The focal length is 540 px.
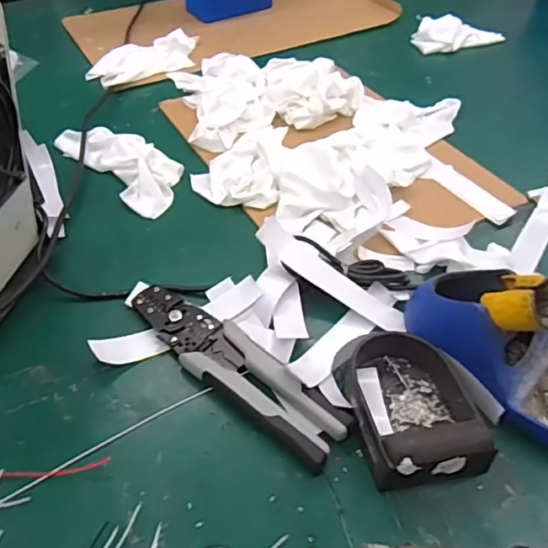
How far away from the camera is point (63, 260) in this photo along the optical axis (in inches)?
18.74

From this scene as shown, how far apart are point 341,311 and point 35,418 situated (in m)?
0.249

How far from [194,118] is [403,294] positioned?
1.126 feet

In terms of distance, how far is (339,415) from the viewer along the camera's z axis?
38.4 centimetres

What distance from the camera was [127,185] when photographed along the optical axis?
1.825ft

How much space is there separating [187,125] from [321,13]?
0.375 metres

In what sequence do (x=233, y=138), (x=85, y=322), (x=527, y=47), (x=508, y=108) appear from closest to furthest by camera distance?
(x=85, y=322) → (x=233, y=138) → (x=508, y=108) → (x=527, y=47)

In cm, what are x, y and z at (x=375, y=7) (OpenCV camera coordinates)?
(16.3, -44.1, 85.5)

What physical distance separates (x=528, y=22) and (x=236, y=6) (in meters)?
0.505

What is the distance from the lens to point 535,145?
0.664 m

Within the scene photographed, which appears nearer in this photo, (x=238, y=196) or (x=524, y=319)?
(x=524, y=319)

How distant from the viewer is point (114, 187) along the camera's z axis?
55.6 centimetres

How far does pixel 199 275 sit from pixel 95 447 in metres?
0.164

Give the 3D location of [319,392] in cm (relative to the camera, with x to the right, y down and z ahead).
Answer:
(3.1, 8.3, 40.0)

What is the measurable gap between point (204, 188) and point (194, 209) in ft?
0.099

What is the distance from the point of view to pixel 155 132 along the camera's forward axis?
628 millimetres

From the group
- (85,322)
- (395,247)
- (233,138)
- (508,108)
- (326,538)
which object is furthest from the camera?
(508,108)

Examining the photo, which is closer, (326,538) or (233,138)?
(326,538)

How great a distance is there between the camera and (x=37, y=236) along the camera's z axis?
1.508ft

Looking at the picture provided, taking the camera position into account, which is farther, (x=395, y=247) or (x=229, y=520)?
(x=395, y=247)

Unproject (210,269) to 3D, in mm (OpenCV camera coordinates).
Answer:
(-58, -6, 480)

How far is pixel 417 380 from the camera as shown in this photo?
16.53 inches

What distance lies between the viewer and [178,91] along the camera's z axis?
0.691 m
